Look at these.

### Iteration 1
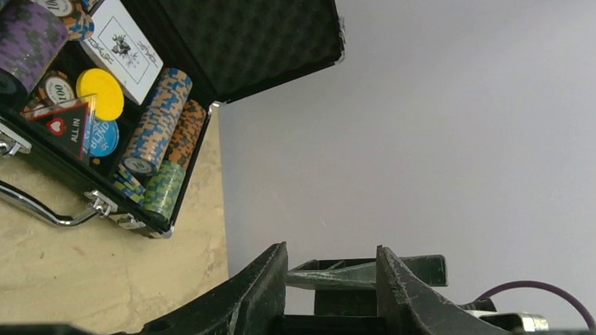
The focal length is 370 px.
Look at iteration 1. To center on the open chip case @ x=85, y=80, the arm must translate left.

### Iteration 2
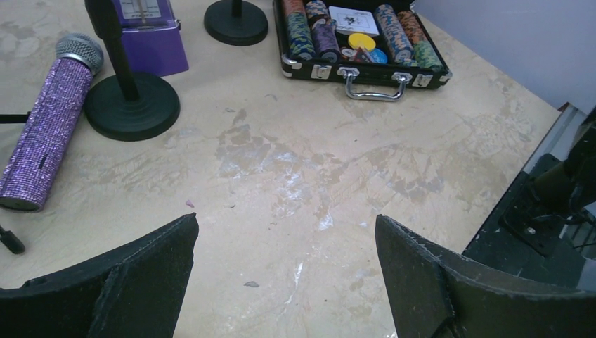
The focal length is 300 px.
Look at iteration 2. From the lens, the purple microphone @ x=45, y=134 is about 30.9 cm away.
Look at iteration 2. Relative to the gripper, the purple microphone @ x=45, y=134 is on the left.
